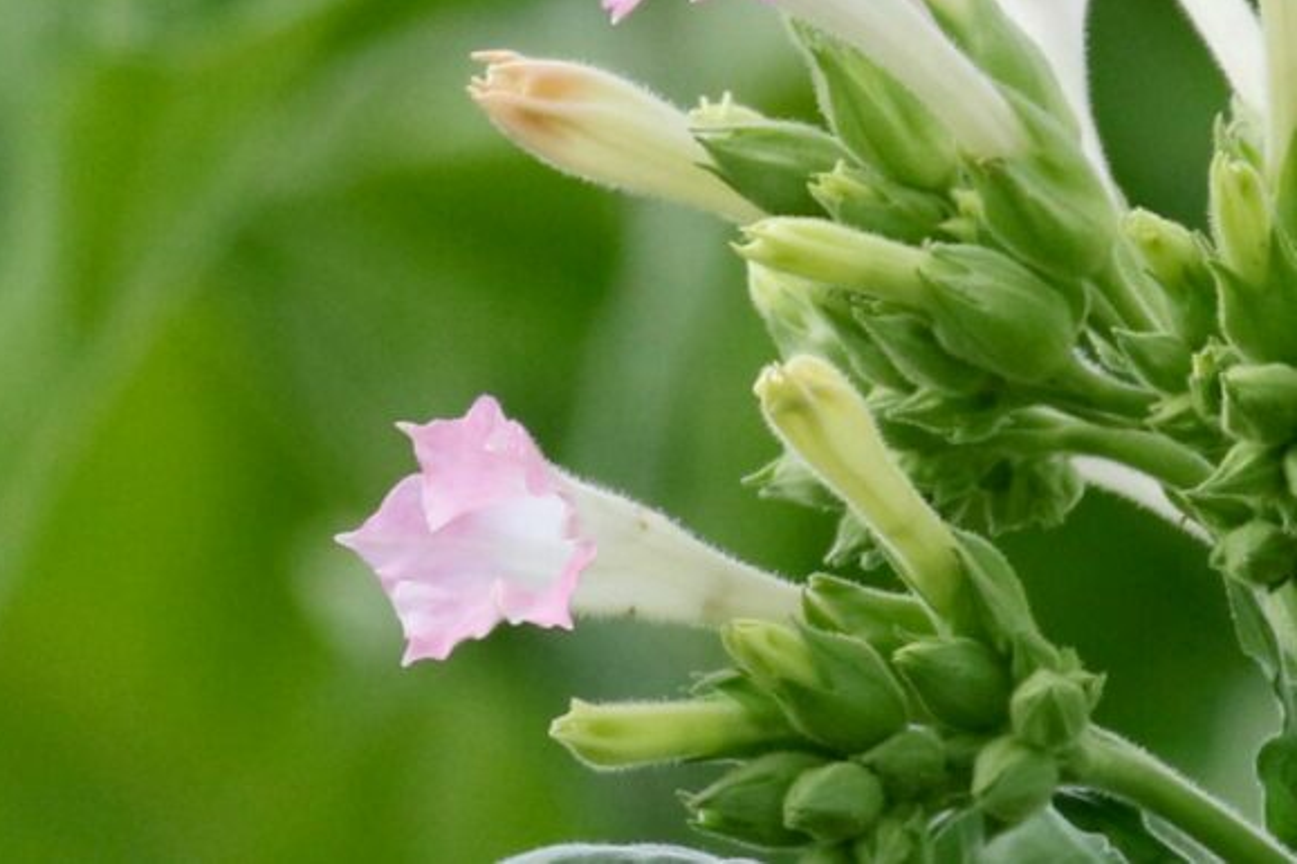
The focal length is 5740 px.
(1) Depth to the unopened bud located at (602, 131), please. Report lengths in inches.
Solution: 21.2 inches or so.
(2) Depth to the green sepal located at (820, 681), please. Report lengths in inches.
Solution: 20.6 inches or so.
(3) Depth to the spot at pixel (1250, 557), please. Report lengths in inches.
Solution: 20.0 inches or so.
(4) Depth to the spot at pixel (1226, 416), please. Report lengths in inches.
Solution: 20.4 inches or so.
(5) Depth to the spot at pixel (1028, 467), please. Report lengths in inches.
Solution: 21.4 inches or so.
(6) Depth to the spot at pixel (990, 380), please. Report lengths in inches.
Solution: 21.0 inches or so.
